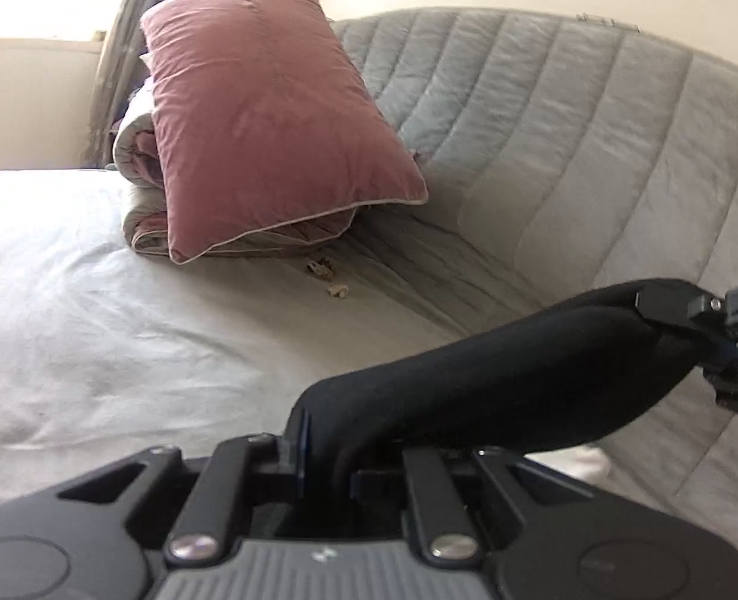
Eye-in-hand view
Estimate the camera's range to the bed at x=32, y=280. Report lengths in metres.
0.511 m, roughly.

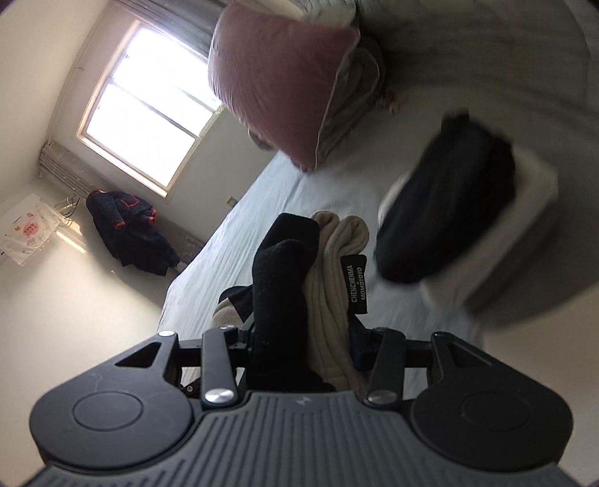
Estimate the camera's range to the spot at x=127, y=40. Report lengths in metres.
1.639 m, roughly.

